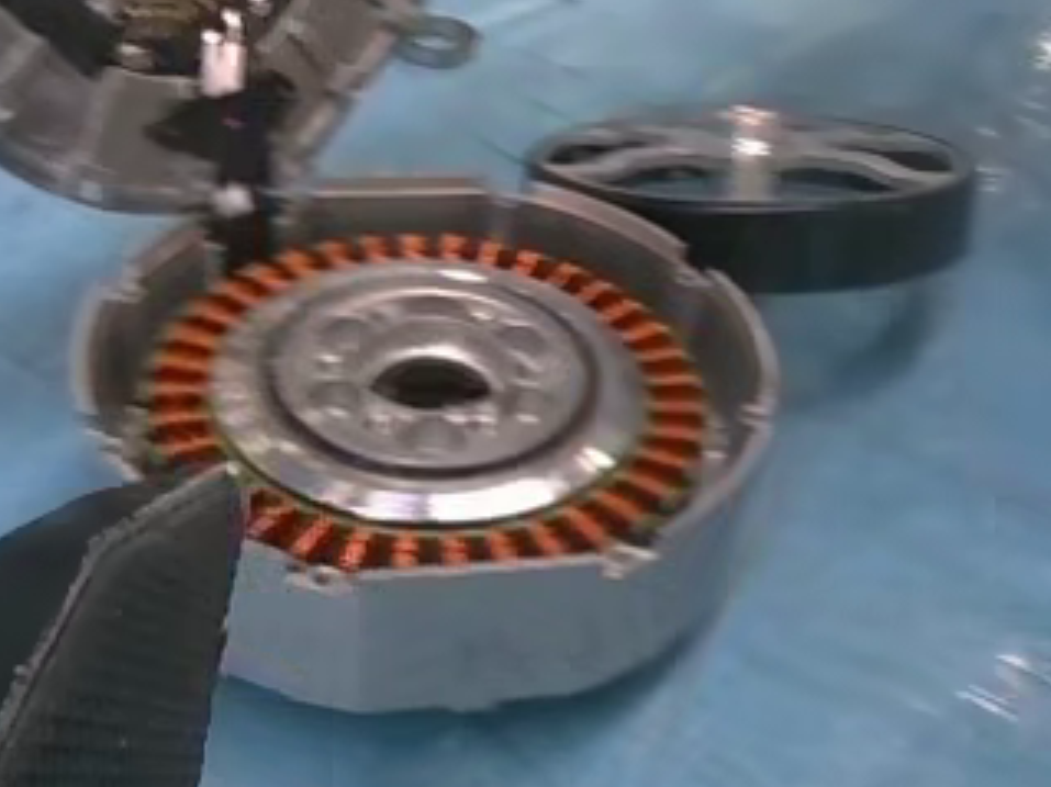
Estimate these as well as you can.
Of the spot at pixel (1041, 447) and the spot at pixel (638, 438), the spot at pixel (638, 438) is higher.
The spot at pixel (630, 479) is three centimetres above the table.
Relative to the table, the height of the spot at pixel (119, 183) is four centimetres.
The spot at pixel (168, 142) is four centimetres above the table.
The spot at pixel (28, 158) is five centimetres above the table.
